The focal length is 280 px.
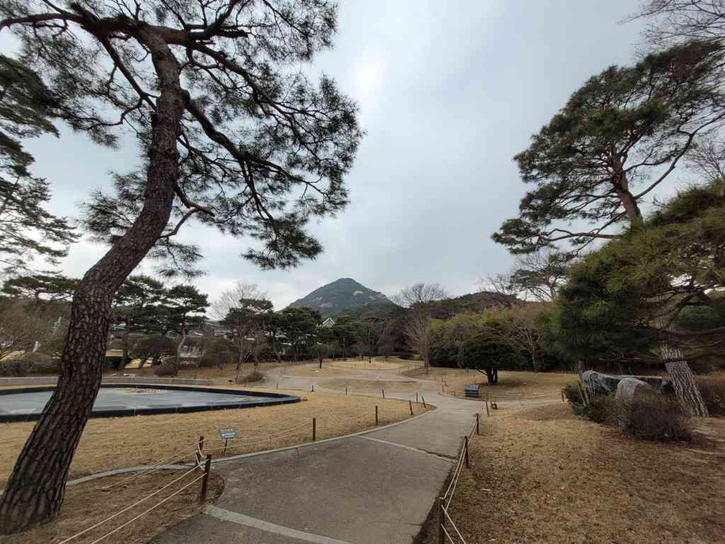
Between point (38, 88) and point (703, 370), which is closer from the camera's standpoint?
point (38, 88)

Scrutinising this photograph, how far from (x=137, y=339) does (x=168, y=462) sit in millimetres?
30993

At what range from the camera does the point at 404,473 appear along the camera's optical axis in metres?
4.01

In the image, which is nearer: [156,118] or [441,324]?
[156,118]

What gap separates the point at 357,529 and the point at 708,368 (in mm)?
17591

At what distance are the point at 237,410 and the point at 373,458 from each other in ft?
22.8

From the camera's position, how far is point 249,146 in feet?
16.3

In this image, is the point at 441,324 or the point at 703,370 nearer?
the point at 703,370

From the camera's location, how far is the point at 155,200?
10.3 feet

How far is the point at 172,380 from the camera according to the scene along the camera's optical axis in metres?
19.5

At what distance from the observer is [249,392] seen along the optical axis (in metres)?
15.0

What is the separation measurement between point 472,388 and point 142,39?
1684 cm

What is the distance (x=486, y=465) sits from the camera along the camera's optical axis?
175 inches

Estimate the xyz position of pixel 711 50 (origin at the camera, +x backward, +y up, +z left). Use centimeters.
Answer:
(-354, 282, -445)

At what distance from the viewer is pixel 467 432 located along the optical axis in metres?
6.66

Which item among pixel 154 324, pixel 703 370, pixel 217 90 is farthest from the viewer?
pixel 154 324

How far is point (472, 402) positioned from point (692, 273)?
1256 cm

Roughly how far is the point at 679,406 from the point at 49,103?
11401 millimetres

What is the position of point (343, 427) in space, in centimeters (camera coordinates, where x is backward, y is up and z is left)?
(-675, -378, 46)

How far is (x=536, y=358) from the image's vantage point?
2252cm

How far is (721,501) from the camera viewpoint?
117 inches

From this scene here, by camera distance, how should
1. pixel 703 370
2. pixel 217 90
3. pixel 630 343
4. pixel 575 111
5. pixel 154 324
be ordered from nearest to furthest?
1. pixel 630 343
2. pixel 217 90
3. pixel 575 111
4. pixel 703 370
5. pixel 154 324

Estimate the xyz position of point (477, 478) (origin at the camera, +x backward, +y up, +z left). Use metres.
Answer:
(-4.00, -2.97, -1.65)
